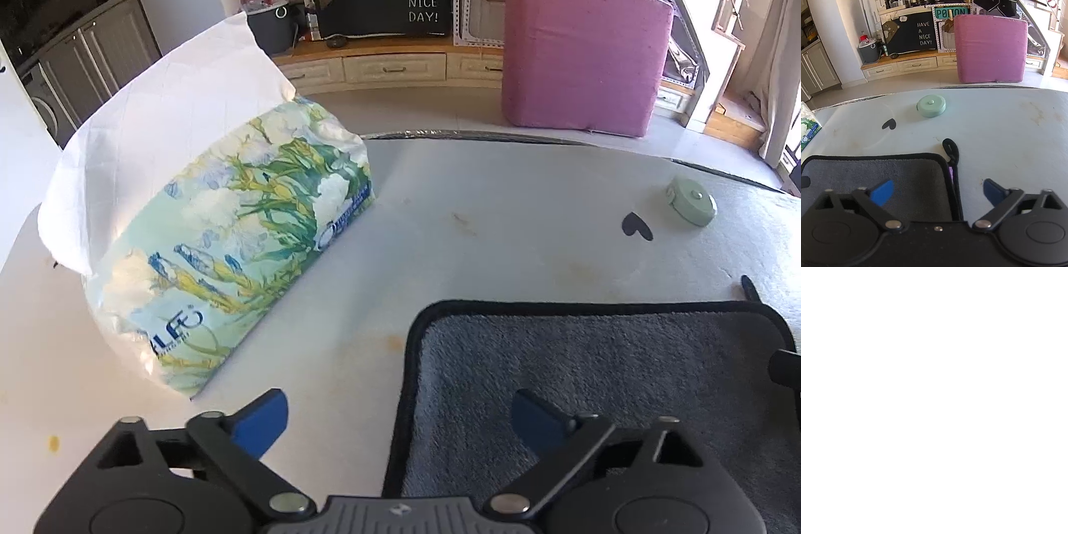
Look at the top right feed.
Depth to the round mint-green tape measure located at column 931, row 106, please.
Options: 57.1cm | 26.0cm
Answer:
26.0cm
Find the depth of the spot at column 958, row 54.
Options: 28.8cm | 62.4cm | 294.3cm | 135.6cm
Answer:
135.6cm
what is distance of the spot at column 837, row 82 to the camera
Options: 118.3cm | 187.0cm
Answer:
187.0cm
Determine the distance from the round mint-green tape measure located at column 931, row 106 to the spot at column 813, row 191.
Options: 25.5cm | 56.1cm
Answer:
25.5cm
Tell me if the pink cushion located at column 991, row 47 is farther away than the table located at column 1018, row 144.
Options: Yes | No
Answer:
Yes
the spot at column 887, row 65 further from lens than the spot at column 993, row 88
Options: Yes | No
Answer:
Yes
